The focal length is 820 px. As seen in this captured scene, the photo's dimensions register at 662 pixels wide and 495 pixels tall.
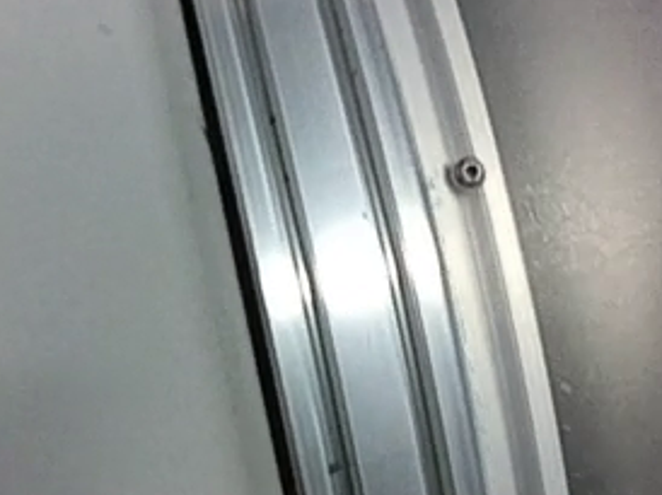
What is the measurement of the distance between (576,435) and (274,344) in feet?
0.352

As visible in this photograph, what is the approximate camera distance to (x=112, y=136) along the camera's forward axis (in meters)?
0.269

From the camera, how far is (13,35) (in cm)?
26.8

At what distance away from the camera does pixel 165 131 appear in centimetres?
27.2

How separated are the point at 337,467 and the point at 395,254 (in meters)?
0.071

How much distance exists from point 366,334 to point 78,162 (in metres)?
0.111

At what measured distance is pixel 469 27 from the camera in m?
0.278

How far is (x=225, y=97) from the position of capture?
266 millimetres

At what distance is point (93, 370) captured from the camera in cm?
25.9

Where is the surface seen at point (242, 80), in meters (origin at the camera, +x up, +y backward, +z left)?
(0.055, -0.267, 0.029)

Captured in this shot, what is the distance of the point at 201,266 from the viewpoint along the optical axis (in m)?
0.268

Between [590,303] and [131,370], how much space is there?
156 mm

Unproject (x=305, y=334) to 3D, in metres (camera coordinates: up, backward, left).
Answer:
(-0.027, -0.260, 0.008)

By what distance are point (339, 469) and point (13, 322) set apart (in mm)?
118

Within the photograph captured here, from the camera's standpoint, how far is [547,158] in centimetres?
27.6

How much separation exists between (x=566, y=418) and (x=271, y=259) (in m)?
0.112

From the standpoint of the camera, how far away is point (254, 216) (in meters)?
0.262

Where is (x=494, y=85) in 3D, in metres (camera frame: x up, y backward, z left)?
(0.055, -0.276, -0.056)

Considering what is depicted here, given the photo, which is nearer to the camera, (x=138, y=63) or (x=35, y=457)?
(x=35, y=457)
